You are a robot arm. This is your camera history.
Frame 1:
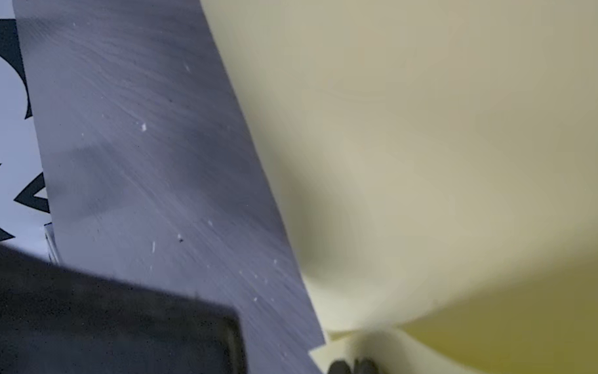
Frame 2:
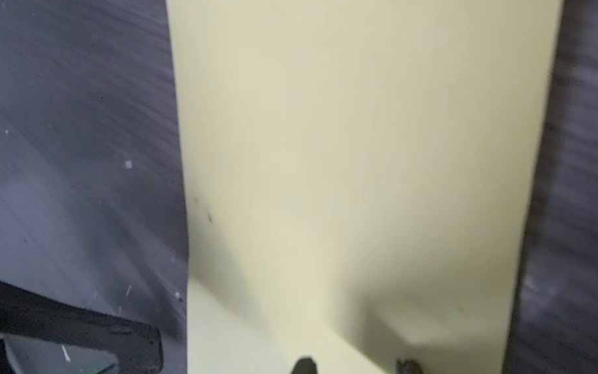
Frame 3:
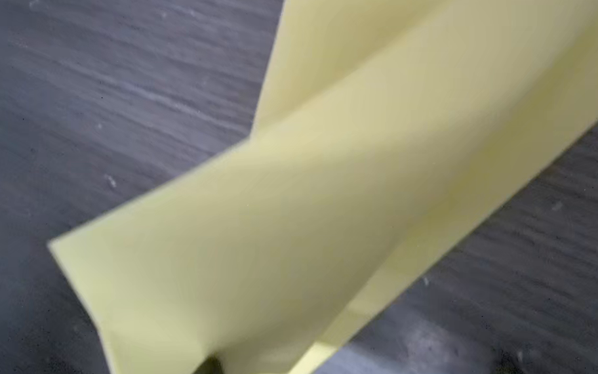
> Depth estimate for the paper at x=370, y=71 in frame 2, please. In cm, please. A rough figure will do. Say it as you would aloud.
eight centimetres
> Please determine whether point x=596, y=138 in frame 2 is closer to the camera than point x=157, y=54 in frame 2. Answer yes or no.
yes
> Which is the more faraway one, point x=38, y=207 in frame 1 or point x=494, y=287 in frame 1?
point x=38, y=207 in frame 1
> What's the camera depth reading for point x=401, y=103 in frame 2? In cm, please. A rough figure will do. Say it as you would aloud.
eight centimetres
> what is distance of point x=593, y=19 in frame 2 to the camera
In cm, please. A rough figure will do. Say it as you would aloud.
five centimetres
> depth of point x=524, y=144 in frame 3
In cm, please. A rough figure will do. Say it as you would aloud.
eight centimetres
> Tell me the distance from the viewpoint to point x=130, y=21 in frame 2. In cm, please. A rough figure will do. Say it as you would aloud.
fourteen centimetres
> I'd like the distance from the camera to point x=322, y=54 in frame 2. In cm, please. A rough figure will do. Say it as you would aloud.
eight centimetres
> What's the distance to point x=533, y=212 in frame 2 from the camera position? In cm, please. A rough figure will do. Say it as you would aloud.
seven centimetres
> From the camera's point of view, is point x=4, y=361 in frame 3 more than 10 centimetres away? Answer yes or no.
yes
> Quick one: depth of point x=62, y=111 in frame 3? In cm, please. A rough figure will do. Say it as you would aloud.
fourteen centimetres
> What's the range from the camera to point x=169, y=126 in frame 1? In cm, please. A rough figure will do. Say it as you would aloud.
seventeen centimetres
